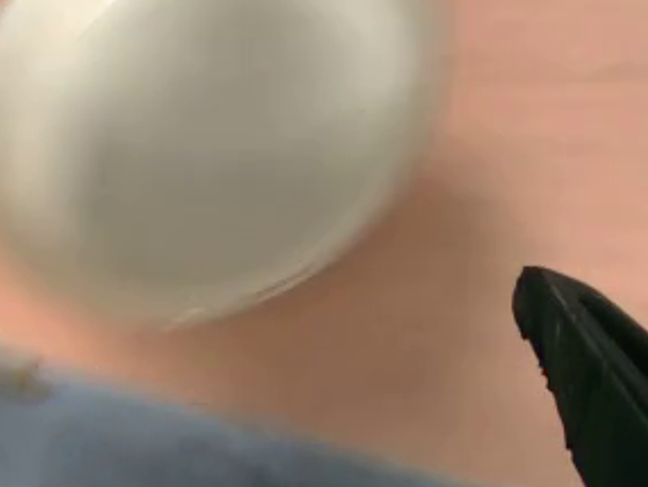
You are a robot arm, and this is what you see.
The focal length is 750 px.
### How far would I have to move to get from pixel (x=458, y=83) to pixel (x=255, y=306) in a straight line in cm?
9.3

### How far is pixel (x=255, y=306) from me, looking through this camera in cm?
22.0

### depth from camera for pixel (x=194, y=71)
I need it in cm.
25.1

